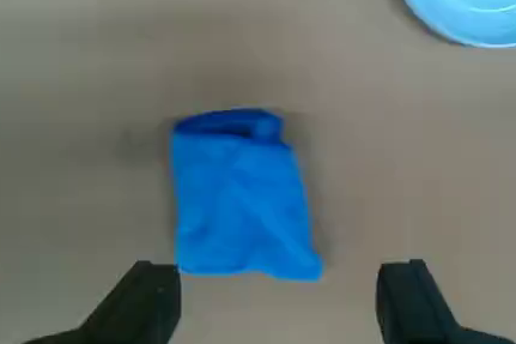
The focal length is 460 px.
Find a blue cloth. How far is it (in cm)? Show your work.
Pixel: (241, 195)
Endpoints: (240, 109), (249, 271)
Size in the image = √((249 - 240)² + (271 - 109)²) = 162 px
Physical size ≈ 16.0 cm
Depth = focal length · physical size / size in the image = 460 · 16.0 / 162 = 45.4 cm
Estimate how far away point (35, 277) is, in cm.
46.6
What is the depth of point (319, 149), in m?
0.443
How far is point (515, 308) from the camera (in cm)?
50.8
